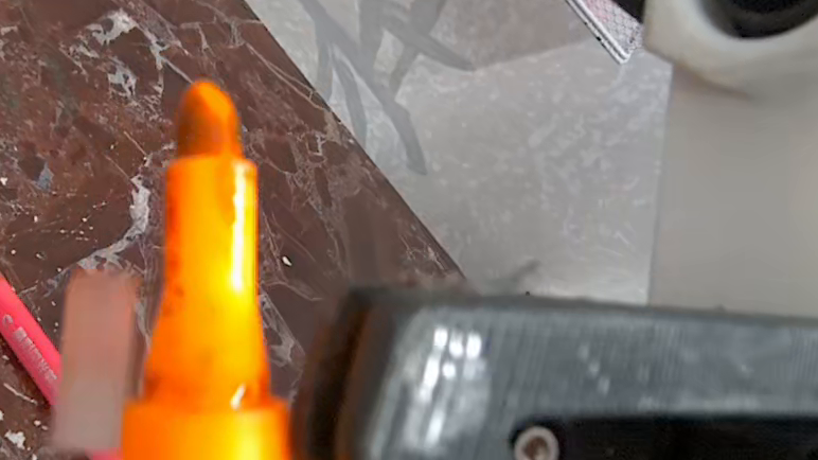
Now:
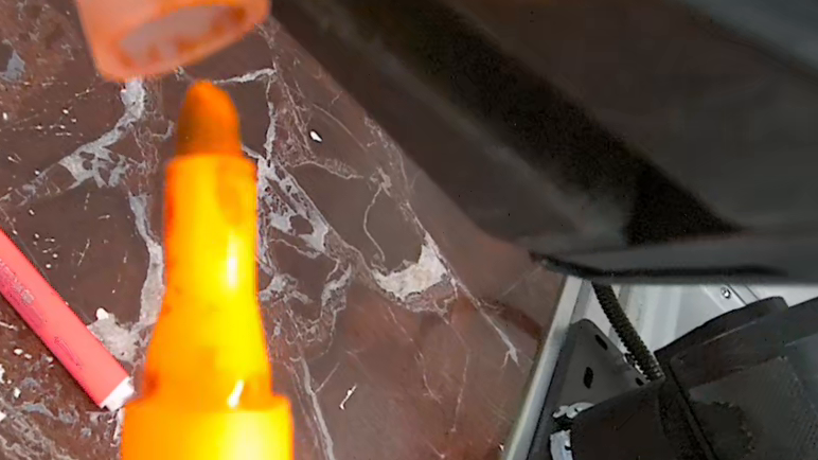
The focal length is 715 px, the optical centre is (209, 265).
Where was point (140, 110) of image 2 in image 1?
[145, 225]
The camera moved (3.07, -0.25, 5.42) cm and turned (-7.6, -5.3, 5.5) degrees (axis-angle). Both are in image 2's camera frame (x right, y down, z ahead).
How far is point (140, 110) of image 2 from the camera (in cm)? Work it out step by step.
In image 1: (145, 225)
Lens distortion: small, but non-square pixels can throw off triangulation
Depth ≈ 35.9 cm
